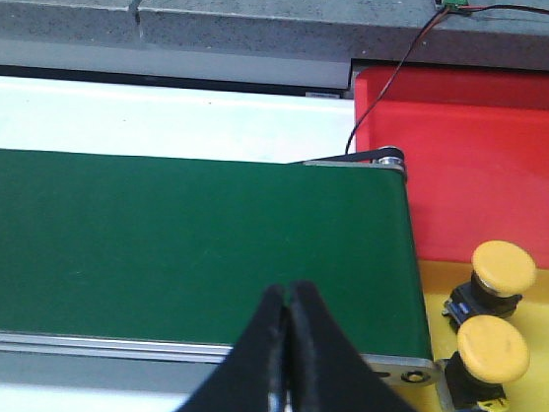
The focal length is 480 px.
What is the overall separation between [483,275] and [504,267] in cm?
1.4

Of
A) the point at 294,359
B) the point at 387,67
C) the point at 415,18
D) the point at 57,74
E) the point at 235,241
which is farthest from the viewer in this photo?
the point at 57,74

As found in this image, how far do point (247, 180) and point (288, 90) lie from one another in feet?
0.74

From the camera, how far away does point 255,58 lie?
0.52 m

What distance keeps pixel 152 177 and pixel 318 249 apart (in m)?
0.14

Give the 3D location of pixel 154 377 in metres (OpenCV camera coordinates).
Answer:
(-0.080, 0.115, 0.334)

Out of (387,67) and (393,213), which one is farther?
(387,67)

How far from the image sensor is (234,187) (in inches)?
13.92

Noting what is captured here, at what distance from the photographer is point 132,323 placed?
283 millimetres

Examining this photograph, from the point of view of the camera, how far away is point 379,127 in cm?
50.2

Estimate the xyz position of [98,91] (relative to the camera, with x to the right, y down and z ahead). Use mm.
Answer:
(-199, -130, 551)

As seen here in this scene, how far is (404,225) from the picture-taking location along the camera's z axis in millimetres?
330

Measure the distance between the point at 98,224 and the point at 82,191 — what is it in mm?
35

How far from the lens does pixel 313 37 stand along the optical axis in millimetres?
480

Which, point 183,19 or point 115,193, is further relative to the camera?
point 183,19

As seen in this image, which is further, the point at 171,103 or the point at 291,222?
the point at 171,103

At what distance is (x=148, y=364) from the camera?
1.113ft

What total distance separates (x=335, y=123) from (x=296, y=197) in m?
0.19

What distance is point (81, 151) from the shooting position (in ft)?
1.59

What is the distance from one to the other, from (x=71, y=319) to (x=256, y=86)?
1.143 ft

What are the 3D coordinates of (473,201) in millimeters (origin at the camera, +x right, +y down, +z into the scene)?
(178, -4, 431)

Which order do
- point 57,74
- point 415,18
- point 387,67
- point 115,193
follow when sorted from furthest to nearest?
1. point 57,74
2. point 387,67
3. point 415,18
4. point 115,193

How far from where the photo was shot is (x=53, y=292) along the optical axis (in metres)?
0.30
